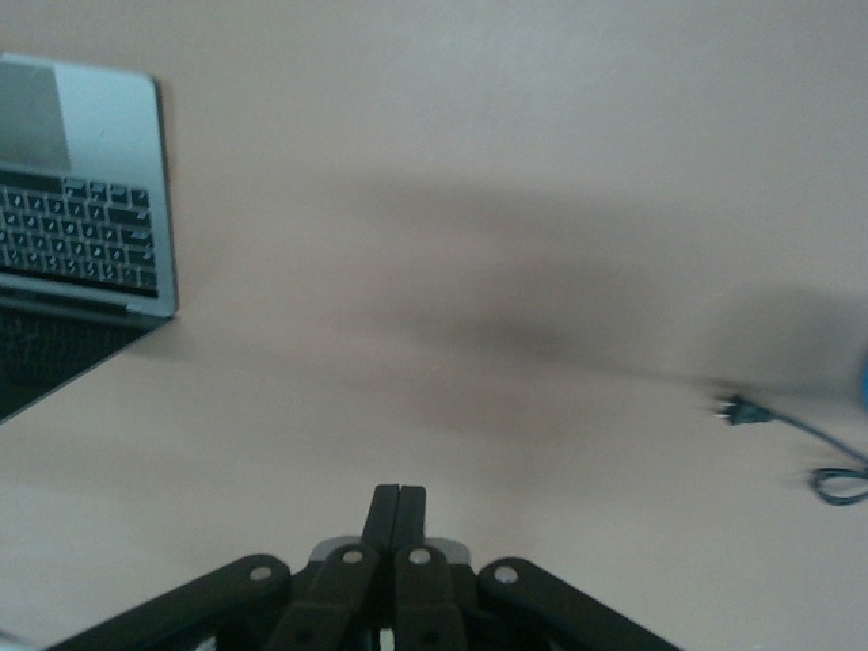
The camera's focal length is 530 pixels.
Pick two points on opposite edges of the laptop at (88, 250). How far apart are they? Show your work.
Actual size ≈ 24.1 cm
Opposite edges: (88, 67), (88, 368)
Apparent size = 368 − 67 = 301 px
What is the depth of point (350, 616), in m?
0.092
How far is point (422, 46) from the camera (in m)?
0.392
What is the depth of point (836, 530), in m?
0.528
